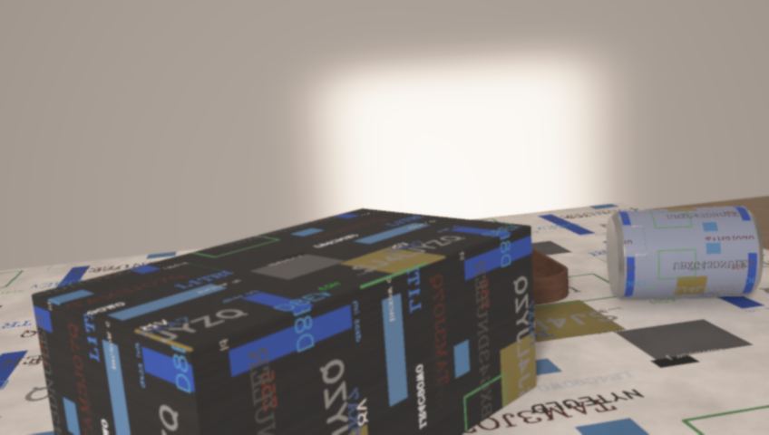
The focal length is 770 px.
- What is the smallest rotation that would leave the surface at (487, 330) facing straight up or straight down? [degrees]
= 90
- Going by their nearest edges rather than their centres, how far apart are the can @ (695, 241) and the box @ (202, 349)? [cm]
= 16
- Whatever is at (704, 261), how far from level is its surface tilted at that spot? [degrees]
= 87
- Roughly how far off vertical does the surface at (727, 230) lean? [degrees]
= 41
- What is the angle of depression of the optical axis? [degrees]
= 11
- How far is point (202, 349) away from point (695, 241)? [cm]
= 44
